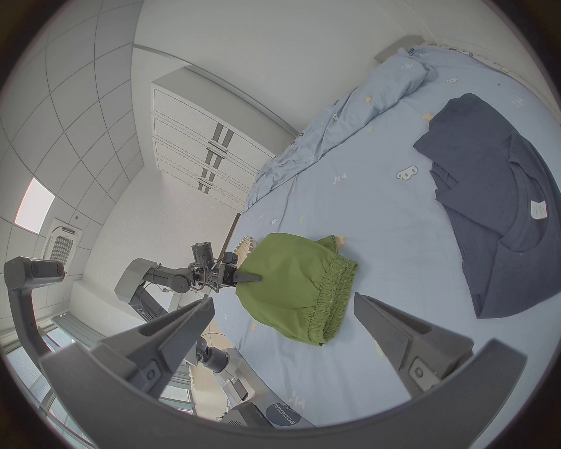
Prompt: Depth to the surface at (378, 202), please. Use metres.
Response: approx. 0.317 metres

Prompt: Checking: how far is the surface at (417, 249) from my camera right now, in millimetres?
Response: approx. 205 millimetres

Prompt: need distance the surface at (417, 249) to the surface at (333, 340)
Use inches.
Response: approx. 9.2 inches

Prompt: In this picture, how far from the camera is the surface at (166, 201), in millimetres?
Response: approx. 3029 millimetres

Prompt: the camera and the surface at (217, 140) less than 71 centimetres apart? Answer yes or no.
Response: no

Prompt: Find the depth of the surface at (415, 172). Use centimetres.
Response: approx. 25.7 centimetres

